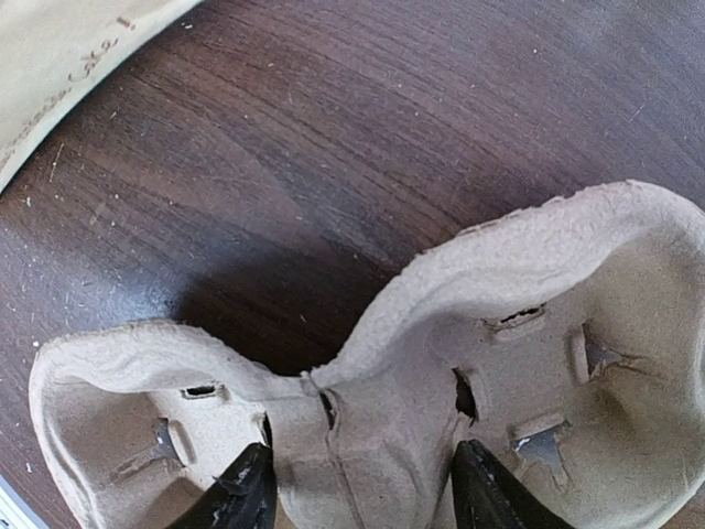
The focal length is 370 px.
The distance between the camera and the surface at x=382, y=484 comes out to 7.4cm.
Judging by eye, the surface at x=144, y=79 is 11.7cm from the camera.
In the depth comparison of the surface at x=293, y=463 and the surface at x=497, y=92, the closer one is the surface at x=293, y=463.
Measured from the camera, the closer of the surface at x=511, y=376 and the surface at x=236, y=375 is the surface at x=236, y=375.
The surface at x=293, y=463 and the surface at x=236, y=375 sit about 2.4cm from each other.
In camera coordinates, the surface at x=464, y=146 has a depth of 10.8cm.
